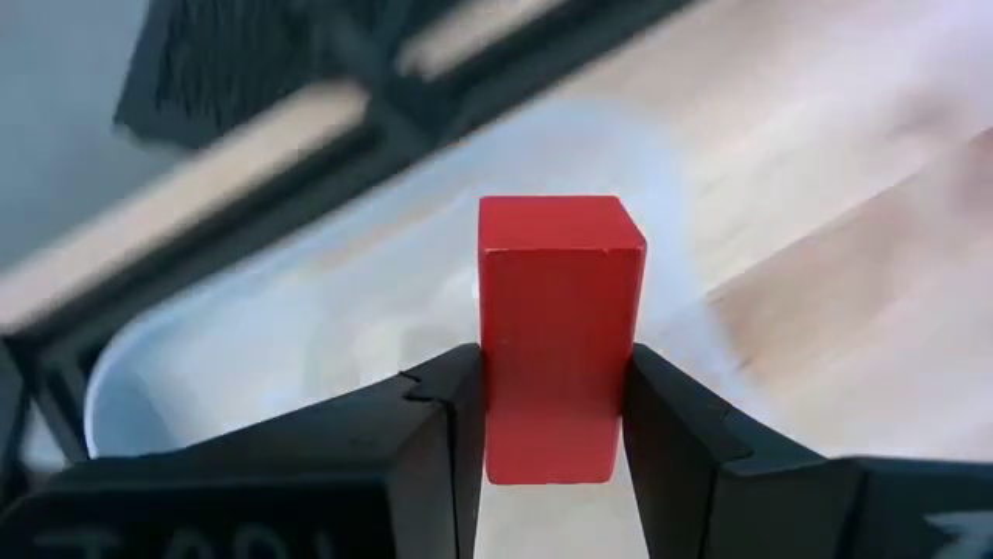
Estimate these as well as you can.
A grasp on the red block @ (560, 241) requires a jaw opening of about 3 centimeters.
The depth of the red block @ (560, 241) is 9 centimeters.
The span of the red block @ (560, 241) along its longest direction is 6 centimeters.
